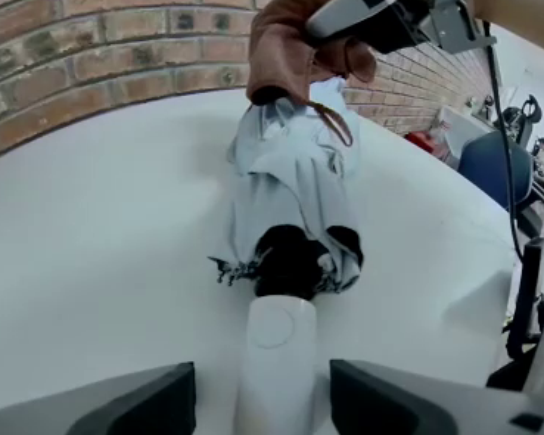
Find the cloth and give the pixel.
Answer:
(302, 42)

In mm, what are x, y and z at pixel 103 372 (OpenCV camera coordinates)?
(-91, 81, 84)

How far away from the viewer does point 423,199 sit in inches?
9.90

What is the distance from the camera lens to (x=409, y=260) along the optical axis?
174 millimetres

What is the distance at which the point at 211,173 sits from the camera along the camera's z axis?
22.9 cm

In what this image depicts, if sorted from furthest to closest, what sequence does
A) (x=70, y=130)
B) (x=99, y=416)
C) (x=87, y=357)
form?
(x=70, y=130) > (x=87, y=357) > (x=99, y=416)

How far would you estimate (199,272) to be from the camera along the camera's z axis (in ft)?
0.46

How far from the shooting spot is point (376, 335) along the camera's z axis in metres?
0.12

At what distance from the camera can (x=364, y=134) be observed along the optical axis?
38.6 centimetres

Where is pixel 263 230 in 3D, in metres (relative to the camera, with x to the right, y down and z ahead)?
(-0.004, 0.006, 0.100)

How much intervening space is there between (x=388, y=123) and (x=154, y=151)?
1.24m

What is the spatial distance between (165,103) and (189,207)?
0.34 m

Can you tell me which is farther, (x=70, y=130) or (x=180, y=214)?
(x=70, y=130)

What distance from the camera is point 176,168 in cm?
23.0

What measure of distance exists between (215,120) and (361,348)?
35.9cm

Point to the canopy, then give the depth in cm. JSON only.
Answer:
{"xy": [292, 174], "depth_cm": 11.3}

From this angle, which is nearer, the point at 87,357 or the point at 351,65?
the point at 87,357

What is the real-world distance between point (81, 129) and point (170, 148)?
0.22m

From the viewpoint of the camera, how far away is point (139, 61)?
350mm
